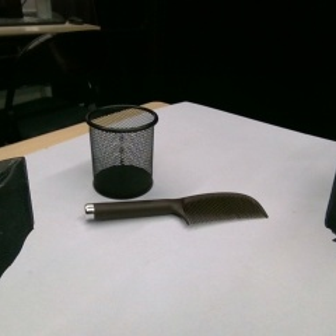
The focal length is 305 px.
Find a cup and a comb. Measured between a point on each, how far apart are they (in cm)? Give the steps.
Cup: at (122, 150), depth ≈ 36.0 cm
Comb: at (178, 207), depth ≈ 36.5 cm
Difference in the image plane ≈ 9.5 cm
Depth difference = 36.5 - 36.0 = 0.5 cm
Straight-line distance = √(difference in the image plane² + depth difference²) = √(9.5² + 0.5²) = 9.5 cm
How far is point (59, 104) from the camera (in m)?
1.364
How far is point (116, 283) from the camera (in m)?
0.278
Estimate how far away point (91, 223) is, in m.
0.350
